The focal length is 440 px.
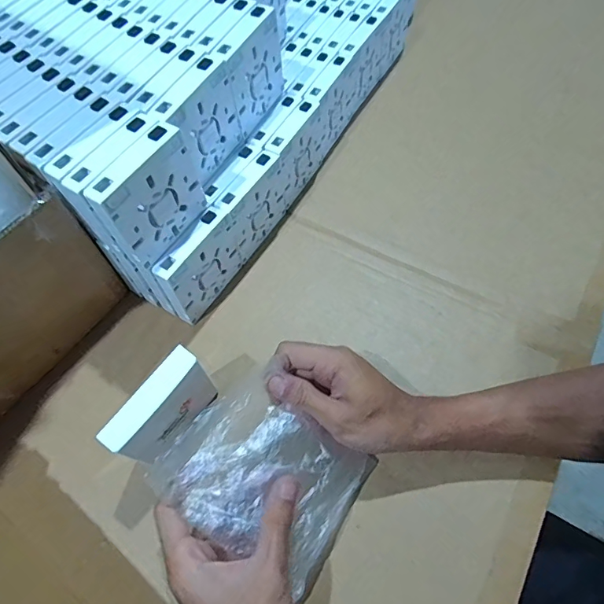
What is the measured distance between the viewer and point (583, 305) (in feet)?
1.409

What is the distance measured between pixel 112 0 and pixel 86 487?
17.83 inches

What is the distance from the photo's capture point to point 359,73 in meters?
0.549

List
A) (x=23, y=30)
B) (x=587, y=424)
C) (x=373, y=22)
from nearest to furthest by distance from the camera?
(x=587, y=424)
(x=23, y=30)
(x=373, y=22)

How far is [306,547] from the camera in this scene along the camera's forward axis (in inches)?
12.22

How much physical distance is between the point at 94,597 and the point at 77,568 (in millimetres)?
27

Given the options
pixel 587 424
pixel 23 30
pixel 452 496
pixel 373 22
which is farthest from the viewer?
pixel 373 22

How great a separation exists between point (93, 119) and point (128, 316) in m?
0.192

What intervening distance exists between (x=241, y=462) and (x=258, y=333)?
151 mm

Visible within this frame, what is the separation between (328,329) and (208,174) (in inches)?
7.51

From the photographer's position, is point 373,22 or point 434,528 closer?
point 434,528

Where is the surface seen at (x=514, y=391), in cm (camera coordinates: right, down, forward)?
(16.8, 7.0, 34.7)

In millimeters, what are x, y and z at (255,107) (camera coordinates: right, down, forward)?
(-47, -198, 447)

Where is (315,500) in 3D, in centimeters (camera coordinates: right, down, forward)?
(1.0, 14.5, 32.2)

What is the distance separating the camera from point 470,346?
0.423 metres

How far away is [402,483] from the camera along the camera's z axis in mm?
368

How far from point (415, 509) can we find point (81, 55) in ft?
1.573

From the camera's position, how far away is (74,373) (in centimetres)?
42.7

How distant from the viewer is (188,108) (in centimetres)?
36.2

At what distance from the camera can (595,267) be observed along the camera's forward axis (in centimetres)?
45.3

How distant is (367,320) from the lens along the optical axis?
1.456ft

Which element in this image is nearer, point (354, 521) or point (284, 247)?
point (354, 521)

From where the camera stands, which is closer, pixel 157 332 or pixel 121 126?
pixel 121 126
